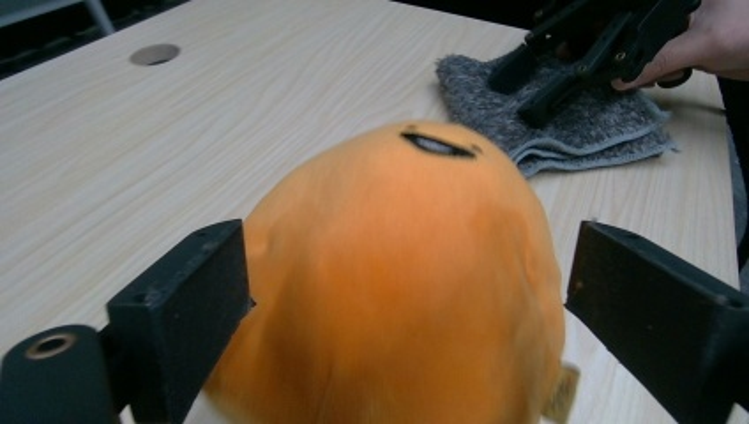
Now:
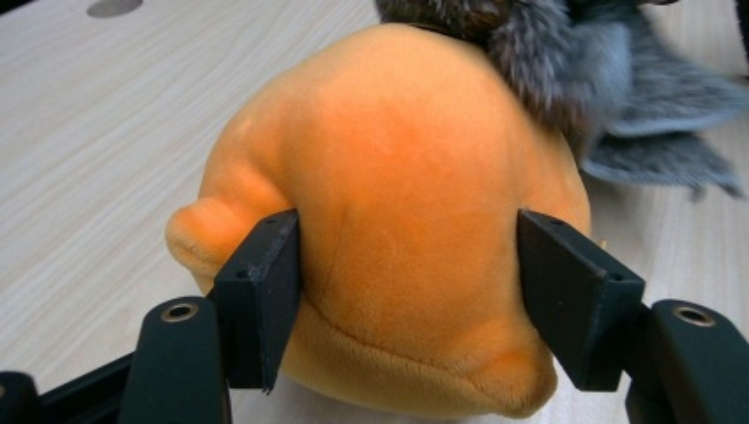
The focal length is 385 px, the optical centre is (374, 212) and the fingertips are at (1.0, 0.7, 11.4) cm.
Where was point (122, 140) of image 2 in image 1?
[155, 186]
